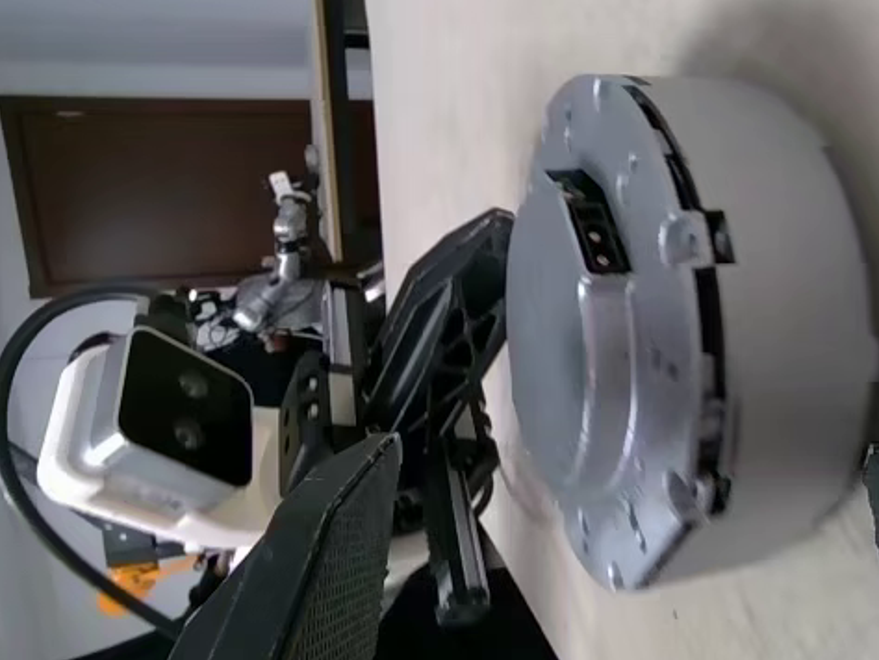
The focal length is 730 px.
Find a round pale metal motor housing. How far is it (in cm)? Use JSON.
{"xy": [696, 351], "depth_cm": 8.5}
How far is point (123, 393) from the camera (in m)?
0.18
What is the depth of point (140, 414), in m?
0.18
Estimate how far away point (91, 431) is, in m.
0.18
